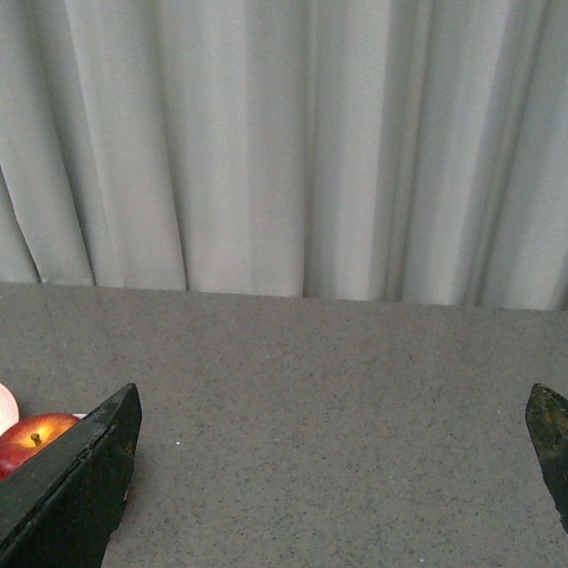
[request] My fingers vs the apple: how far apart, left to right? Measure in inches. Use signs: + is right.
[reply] -7.8
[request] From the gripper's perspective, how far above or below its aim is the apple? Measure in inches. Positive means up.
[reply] -7.9
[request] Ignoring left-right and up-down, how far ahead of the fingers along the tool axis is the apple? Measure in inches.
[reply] 6.9
